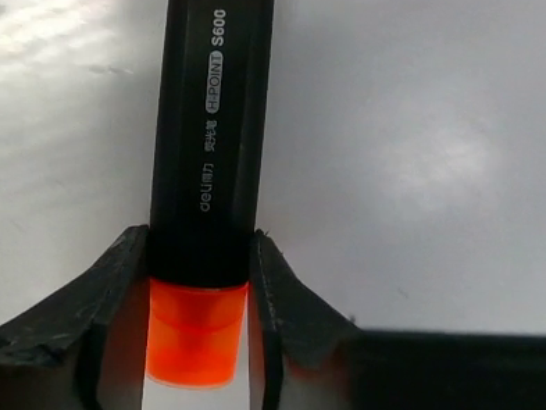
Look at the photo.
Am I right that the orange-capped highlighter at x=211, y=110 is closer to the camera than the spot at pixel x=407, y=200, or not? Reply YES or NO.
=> YES.
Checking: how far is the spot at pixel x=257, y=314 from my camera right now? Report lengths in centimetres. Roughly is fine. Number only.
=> 10
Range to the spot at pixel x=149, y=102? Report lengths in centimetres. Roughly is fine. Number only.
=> 14
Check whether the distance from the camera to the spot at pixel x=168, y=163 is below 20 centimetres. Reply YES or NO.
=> YES.
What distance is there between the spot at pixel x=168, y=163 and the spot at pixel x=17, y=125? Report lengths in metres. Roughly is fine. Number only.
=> 0.05
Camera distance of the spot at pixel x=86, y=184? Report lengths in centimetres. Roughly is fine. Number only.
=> 15
